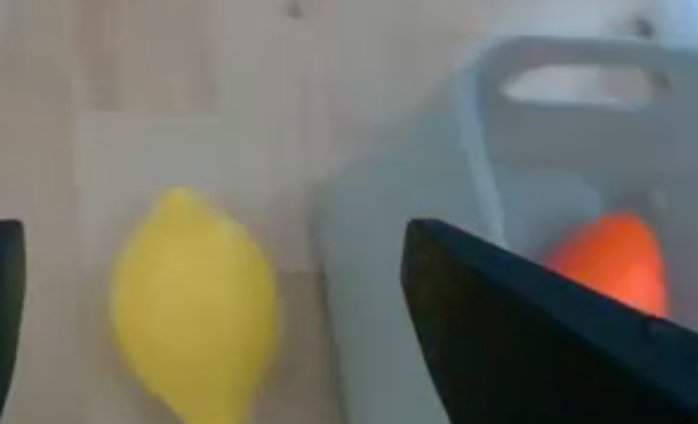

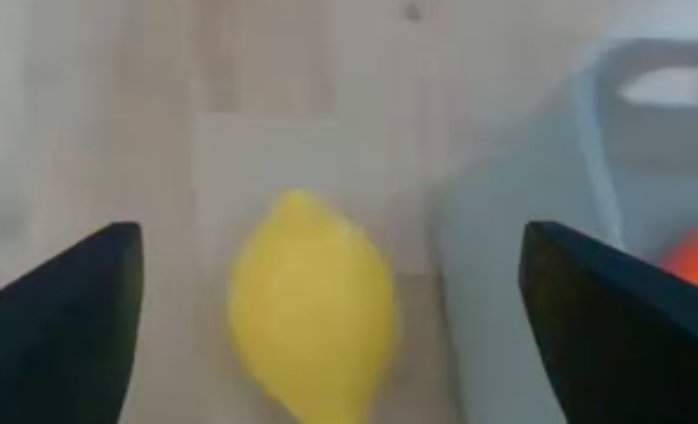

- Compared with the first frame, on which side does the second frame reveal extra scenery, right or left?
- Left
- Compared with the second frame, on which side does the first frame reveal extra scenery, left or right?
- Right
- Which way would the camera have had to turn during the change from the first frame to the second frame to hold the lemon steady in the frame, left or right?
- Right
